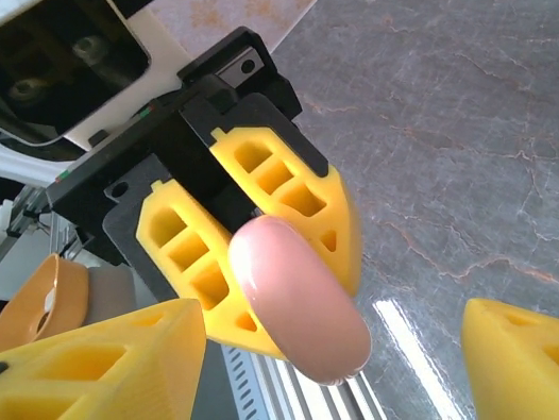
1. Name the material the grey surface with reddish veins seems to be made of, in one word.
Marble
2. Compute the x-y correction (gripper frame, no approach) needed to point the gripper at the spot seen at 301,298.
Shift it 8 mm left and 1 mm up.
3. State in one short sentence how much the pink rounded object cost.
I can't tell from the photo how much it cost.
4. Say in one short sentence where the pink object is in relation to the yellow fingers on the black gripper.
The pink object is between the tips of the two yellow fingers.
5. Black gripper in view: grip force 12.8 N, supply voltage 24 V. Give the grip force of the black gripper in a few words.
12.8 N
